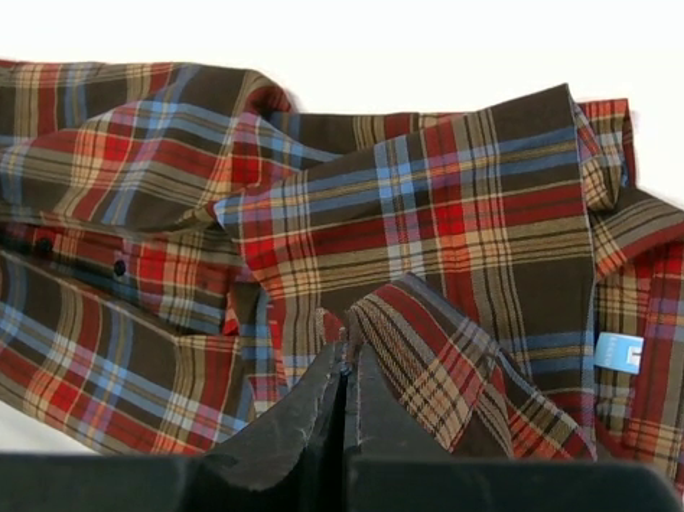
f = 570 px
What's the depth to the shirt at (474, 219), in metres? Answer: 0.321 metres
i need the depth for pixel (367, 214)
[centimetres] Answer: 33.5 centimetres
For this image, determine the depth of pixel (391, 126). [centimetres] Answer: 37.5 centimetres
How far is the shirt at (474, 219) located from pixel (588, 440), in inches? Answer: 5.2 inches
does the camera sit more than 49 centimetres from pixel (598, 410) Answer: no
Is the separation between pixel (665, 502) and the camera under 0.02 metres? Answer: no
